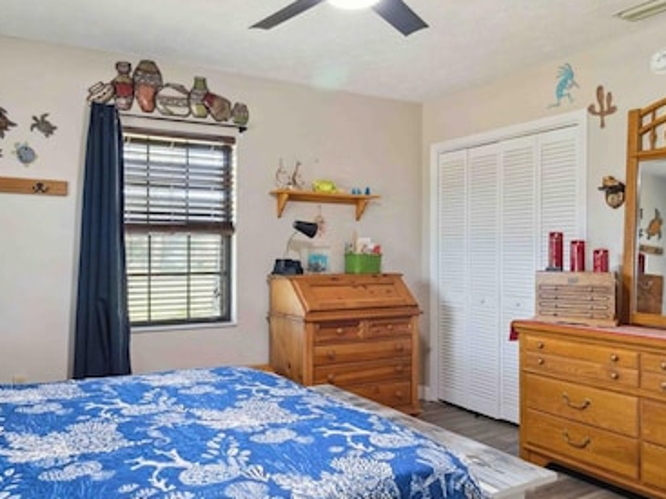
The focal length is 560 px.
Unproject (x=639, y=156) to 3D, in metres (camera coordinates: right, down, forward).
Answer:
(1.70, -0.52, 3.34)

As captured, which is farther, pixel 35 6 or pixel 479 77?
pixel 479 77

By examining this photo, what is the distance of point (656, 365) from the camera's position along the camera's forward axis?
2788mm

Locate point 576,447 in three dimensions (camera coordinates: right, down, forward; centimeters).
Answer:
(128, 106, 311)

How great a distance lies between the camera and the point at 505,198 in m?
4.16

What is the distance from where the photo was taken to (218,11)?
9.49ft

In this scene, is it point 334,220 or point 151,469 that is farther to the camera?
point 334,220

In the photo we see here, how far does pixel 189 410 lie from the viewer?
6.56 feet

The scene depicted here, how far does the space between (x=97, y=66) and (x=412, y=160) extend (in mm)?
2573

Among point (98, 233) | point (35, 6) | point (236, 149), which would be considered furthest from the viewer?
point (236, 149)

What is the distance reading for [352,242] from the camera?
173 inches

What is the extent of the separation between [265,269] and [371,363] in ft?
3.27

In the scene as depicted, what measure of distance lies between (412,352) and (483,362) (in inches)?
23.0

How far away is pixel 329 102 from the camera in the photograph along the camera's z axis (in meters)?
4.32

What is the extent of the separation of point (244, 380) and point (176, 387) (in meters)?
0.32

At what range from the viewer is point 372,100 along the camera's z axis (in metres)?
4.54

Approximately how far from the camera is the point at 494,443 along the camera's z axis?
3690 mm

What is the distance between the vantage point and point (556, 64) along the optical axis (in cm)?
383

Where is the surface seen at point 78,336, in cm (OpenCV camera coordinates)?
(-153, 52, 321)

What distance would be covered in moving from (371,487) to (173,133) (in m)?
2.85

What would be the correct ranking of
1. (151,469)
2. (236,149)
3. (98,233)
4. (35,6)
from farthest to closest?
(236,149)
(98,233)
(35,6)
(151,469)

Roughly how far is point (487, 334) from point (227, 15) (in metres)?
2.86

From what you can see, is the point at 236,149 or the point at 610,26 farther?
the point at 236,149
